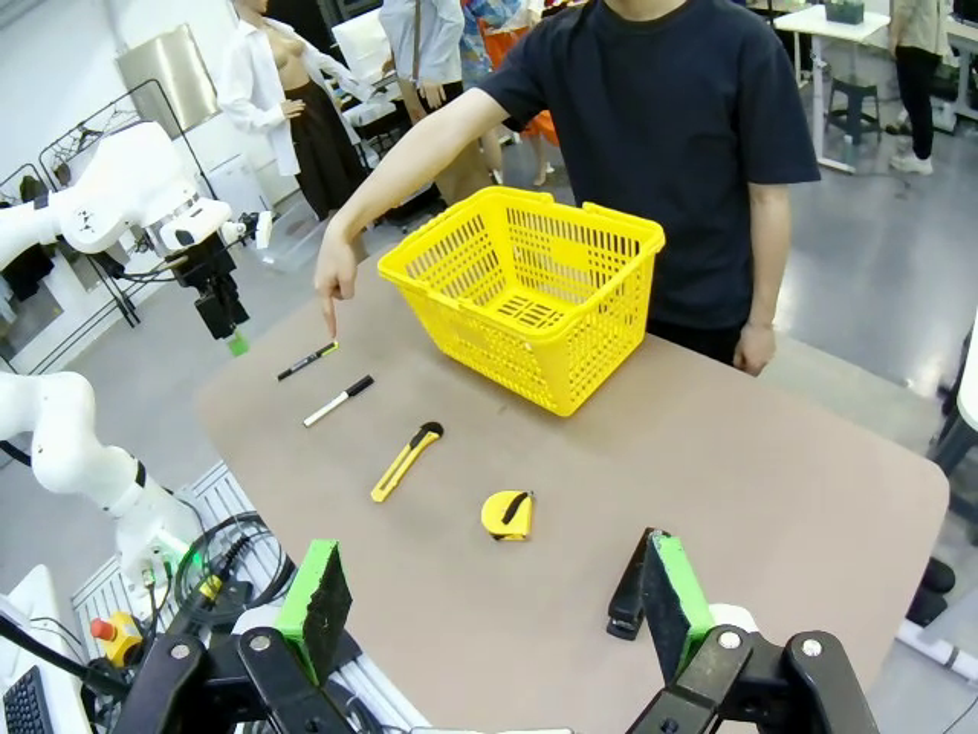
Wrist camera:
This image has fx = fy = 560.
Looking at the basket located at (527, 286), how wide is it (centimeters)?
Approx. 37.2 cm
